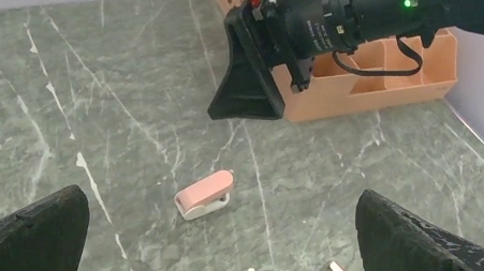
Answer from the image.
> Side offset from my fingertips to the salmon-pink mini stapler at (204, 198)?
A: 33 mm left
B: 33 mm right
A
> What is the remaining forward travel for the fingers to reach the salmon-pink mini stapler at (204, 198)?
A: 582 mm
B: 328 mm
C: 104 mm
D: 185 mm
D
